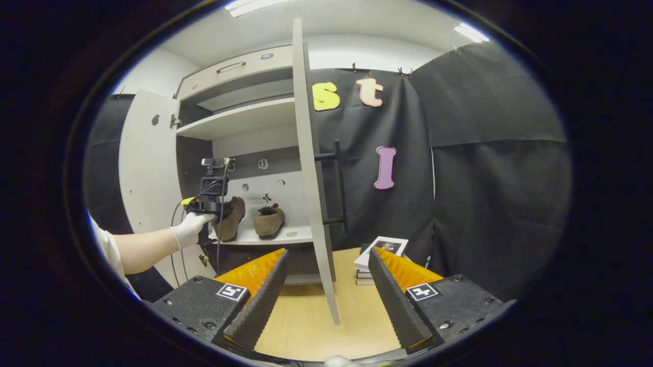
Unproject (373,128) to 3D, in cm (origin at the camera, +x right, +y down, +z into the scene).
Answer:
(29.6, -43.2, 95.4)

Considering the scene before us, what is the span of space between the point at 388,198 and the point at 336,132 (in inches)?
22.74

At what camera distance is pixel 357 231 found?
3.382 feet

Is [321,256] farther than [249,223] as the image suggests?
No

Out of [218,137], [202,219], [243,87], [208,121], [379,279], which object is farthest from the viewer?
[218,137]

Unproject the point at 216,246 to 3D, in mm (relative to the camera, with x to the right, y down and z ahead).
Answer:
(-477, 290, 538)

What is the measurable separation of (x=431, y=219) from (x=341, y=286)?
0.878 meters

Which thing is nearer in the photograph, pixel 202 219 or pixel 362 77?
pixel 202 219

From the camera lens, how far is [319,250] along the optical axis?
0.196 meters

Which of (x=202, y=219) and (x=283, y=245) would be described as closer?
(x=202, y=219)

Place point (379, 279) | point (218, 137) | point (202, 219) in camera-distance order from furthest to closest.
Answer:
1. point (218, 137)
2. point (202, 219)
3. point (379, 279)

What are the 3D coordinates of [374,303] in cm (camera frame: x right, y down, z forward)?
(17.4, 48.6, 43.6)

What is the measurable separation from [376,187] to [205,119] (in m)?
0.975

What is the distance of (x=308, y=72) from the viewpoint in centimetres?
36.9

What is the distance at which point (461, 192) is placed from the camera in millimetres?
739

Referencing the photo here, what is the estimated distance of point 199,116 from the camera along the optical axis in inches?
19.20

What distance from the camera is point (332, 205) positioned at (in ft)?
3.300

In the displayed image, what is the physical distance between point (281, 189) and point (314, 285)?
0.506 m

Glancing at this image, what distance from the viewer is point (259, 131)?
0.665 m

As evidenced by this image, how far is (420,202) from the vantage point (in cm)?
100.8

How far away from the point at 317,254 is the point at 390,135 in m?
0.987

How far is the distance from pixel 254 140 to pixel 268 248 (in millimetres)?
593

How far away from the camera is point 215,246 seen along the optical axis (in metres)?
0.527
